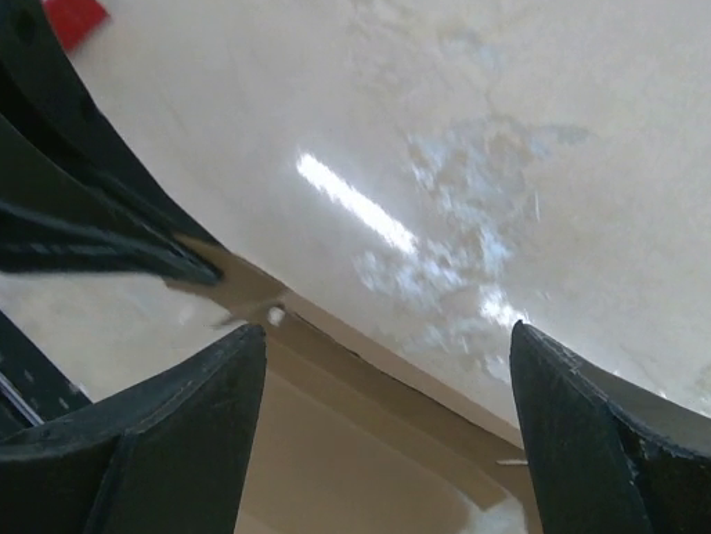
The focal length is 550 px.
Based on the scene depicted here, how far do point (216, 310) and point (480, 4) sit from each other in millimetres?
275

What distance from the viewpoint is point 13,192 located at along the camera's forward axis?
147 millimetres

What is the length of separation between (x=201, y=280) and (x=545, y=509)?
0.152 m

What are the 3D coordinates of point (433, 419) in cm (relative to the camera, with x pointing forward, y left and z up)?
(31.9, -4.6, -9.0)

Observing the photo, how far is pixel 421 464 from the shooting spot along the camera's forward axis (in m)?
0.315

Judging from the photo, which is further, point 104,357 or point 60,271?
point 104,357

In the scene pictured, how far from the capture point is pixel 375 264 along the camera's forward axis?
34.8 cm

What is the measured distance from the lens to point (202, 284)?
222 mm

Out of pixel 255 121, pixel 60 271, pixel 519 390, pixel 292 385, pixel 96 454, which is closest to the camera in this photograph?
pixel 96 454

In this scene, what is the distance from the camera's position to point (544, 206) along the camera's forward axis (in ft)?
1.092

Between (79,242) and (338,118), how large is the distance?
223 millimetres

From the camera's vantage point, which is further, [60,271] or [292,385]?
[292,385]

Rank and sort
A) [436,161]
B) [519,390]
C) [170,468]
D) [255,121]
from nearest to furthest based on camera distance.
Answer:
[170,468] → [519,390] → [436,161] → [255,121]

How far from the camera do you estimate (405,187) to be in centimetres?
35.5

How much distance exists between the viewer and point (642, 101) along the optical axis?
1.094 ft

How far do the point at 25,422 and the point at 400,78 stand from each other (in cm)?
34.2

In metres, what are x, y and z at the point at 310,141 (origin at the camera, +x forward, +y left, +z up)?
(0.375, 0.030, 0.086)

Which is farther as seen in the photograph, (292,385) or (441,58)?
(441,58)

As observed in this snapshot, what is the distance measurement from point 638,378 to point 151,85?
0.387 m

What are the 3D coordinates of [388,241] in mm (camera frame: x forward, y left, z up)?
(350, -21, 16)

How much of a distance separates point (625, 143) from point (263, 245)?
24.2 cm

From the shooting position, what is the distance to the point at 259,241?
0.368 meters

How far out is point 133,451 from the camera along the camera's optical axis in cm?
7.4
